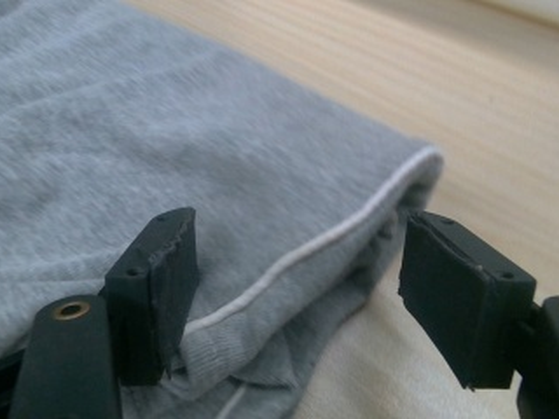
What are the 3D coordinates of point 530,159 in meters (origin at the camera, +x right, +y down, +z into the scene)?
(0.100, -0.020, 0.155)

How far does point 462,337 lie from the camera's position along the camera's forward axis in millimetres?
74

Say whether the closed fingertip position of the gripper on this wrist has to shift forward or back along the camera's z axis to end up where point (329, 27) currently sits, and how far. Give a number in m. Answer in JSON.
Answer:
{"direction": "forward", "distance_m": 0.086}

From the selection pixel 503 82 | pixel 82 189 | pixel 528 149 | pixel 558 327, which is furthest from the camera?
pixel 503 82

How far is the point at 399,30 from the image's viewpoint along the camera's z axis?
0.650 feet

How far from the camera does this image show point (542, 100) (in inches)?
6.80

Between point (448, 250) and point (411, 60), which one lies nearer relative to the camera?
point (448, 250)

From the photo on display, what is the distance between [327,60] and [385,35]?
0.036m

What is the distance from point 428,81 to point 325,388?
0.469ft

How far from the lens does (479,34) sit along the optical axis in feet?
0.648

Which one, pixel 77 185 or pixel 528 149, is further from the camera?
pixel 528 149

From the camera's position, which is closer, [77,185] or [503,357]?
[503,357]

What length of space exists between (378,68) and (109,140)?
0.126 meters

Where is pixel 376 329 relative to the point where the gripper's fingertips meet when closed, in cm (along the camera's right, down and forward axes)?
(2.6, 3.1, 0.7)

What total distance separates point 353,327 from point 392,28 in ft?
0.523

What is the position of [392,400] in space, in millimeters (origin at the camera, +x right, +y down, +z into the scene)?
(32, 55, 109)

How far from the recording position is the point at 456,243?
79mm

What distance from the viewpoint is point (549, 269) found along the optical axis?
0.431 ft

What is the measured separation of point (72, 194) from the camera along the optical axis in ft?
0.396

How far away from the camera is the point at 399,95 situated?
17.3 centimetres

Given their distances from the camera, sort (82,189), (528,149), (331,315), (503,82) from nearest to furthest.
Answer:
(331,315) → (82,189) → (528,149) → (503,82)

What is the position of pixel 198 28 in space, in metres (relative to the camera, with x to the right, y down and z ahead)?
(-0.043, -0.096, 0.198)

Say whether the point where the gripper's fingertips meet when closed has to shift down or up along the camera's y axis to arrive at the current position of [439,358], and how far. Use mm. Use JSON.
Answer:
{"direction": "down", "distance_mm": 38}

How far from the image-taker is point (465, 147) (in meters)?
0.158

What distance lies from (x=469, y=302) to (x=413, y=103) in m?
0.120

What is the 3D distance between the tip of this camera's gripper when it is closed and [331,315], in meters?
0.027

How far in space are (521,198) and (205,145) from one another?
0.119 m
